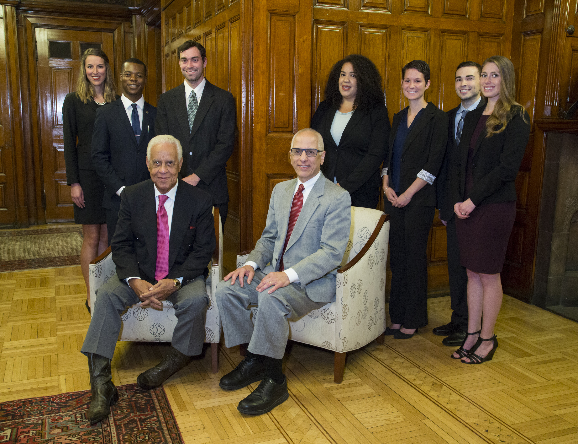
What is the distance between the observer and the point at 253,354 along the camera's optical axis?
2797mm

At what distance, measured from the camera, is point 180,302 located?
263cm

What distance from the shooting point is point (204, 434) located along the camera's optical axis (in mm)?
2303

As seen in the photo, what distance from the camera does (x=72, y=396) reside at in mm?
2602

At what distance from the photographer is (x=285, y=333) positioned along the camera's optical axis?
2555 mm

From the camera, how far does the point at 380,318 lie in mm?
3148

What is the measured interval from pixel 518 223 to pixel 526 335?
45.1 inches

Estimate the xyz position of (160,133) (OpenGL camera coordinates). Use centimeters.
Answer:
(-86, 59, -349)

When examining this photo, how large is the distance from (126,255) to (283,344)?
0.95 metres

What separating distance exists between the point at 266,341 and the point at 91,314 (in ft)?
5.49

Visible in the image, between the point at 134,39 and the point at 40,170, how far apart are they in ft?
7.46

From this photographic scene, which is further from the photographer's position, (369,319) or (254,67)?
(254,67)

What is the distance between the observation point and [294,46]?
366 centimetres

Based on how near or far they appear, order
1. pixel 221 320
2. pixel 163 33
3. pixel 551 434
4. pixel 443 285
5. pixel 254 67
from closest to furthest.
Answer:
pixel 551 434, pixel 221 320, pixel 254 67, pixel 443 285, pixel 163 33

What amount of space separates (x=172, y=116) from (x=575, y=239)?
334 centimetres

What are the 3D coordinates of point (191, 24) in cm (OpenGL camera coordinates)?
(-92, 186, -490)

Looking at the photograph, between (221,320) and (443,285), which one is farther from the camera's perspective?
(443,285)

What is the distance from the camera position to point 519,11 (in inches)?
166

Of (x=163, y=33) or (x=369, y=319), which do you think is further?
(x=163, y=33)

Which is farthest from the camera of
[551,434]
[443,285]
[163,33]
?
[163,33]

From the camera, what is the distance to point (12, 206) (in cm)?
704

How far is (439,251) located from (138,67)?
2775mm

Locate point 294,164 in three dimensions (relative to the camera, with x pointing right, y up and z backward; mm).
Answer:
(28, 302, -2711)
